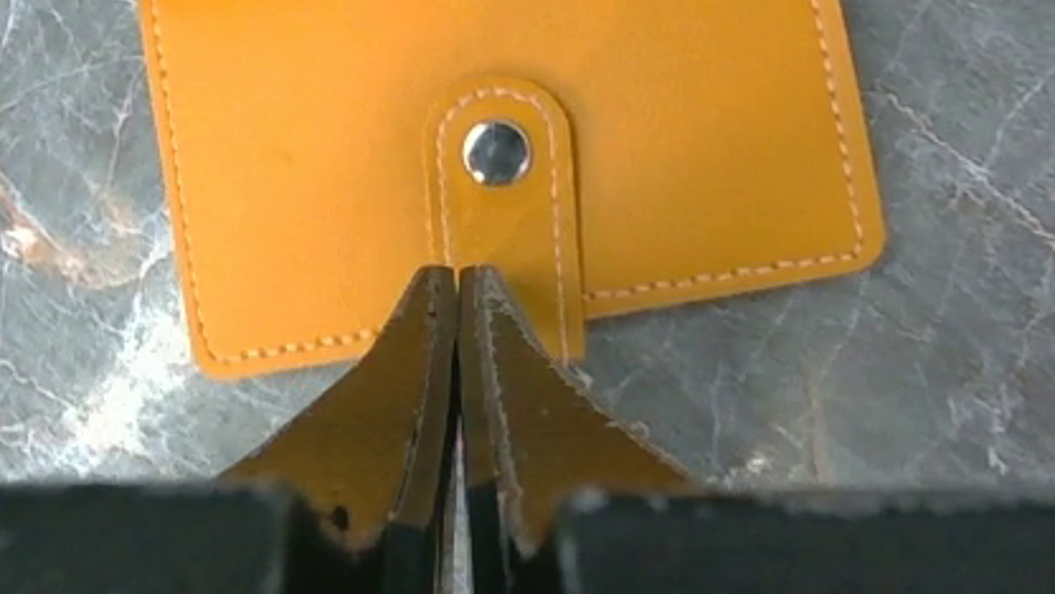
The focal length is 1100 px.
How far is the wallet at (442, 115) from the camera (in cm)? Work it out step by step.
Physical size ≈ 10.6 cm
Opposite edges: (165, 172), (846, 33)
Size in pixels = sqrt((846 - 165)^2 + (172 - 33)^2) = 695 px
Distance = focal length * physical size / size in pixels = 1100 * 10.6 / 695 = 16.8 cm
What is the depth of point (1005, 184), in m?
0.167
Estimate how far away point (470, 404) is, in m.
0.096
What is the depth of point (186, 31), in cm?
17.3
